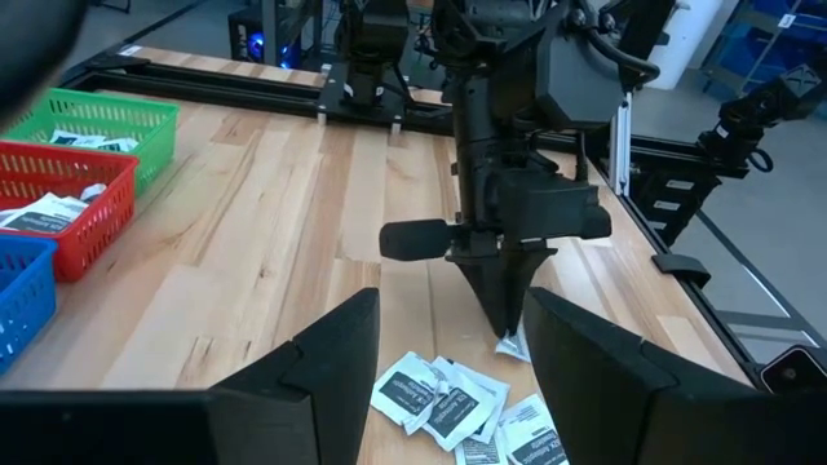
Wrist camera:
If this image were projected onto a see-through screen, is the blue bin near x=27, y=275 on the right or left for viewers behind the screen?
right
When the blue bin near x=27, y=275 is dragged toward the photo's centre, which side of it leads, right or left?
right
